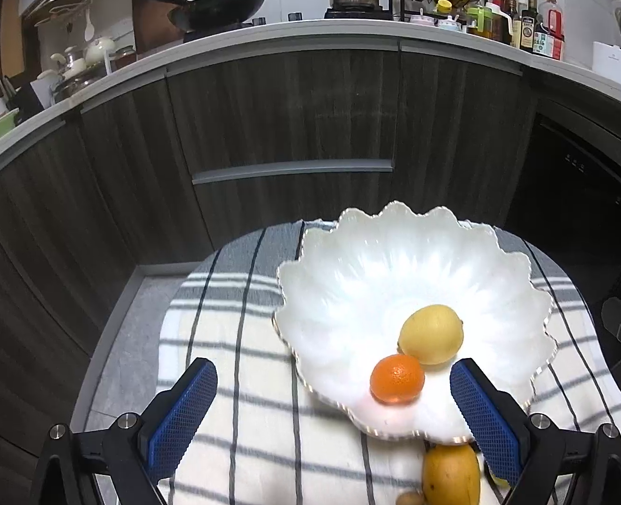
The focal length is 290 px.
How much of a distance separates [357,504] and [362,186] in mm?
761

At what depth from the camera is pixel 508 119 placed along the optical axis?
61.2cm

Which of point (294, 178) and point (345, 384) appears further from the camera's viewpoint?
point (294, 178)

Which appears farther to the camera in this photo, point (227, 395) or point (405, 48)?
point (405, 48)

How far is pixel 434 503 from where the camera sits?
14.1 cm

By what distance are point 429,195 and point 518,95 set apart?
1.395 feet

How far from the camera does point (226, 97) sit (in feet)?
2.13

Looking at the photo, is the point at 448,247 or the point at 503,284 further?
the point at 448,247

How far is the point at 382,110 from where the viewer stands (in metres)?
0.66

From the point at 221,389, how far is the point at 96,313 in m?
0.84

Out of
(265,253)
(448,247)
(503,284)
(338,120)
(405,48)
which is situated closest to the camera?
(503,284)

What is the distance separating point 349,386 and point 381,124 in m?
0.65

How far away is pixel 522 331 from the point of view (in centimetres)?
23.3

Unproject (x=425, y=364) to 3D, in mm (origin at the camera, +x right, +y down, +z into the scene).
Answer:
(106, 102, 237)

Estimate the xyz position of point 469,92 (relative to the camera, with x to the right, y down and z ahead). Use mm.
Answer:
(401, -431, 588)

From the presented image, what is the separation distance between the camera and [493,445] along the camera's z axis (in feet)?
0.19

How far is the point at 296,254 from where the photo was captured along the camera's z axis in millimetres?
404

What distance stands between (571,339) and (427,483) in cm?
26.9

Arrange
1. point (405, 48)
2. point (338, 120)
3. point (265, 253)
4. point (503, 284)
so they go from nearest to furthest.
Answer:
point (503, 284), point (265, 253), point (405, 48), point (338, 120)

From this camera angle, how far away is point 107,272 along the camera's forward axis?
0.86 meters

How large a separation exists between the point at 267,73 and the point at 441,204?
0.62m

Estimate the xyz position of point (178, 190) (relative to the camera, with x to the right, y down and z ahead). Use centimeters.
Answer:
(-41.5, -20.0, 82.9)

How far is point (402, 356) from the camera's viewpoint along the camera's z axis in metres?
0.23
